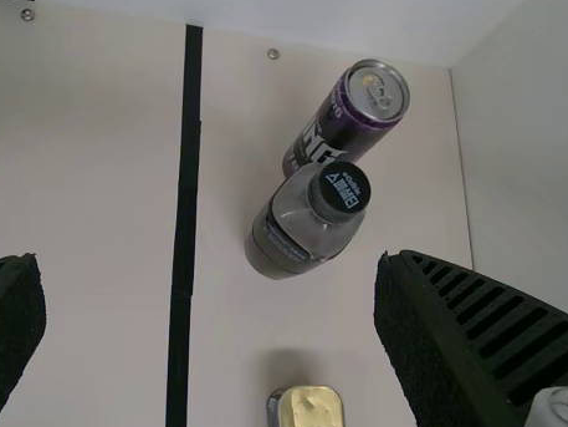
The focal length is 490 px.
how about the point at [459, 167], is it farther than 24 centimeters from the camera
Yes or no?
Yes
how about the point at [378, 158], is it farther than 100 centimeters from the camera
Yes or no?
No
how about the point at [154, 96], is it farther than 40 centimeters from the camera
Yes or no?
Yes
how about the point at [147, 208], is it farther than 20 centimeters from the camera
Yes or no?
Yes
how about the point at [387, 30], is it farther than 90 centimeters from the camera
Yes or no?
No
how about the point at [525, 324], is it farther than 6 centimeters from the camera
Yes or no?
Yes
